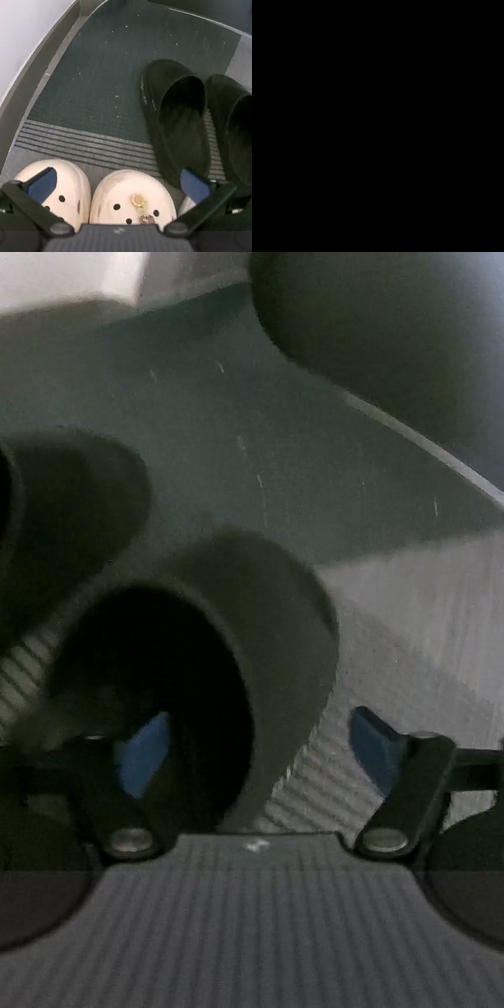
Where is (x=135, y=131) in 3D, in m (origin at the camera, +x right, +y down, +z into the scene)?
(0.017, 0.010, 0.361)

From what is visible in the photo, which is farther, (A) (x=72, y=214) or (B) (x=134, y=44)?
(B) (x=134, y=44)

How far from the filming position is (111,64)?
45.6cm

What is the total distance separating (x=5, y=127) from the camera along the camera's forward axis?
0.292 m

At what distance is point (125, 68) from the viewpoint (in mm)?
452

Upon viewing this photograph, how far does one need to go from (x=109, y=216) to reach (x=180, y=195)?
0.462 feet

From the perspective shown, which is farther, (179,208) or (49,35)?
(49,35)

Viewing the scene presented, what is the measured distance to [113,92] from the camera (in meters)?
0.407

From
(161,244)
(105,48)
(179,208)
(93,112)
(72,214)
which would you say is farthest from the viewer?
(105,48)

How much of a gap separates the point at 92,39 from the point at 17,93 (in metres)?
0.275

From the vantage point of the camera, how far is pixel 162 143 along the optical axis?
328 mm

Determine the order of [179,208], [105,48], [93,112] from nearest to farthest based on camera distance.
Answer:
1. [179,208]
2. [93,112]
3. [105,48]

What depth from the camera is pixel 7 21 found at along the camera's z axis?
25.4 cm

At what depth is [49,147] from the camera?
1.054 feet

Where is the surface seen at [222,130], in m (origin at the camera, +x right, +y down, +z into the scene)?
(0.192, 0.008, 0.364)

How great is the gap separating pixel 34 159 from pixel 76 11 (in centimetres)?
48.9

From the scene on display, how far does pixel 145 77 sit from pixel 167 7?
50.3 cm

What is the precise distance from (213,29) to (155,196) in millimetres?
704

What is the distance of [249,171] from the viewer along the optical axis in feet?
1.051

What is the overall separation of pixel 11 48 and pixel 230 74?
21.46 inches

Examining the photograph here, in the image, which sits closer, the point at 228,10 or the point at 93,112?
the point at 93,112

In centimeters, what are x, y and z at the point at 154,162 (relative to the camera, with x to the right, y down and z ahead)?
(4.7, 6.1, 33.2)

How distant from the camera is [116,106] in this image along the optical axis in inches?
15.26
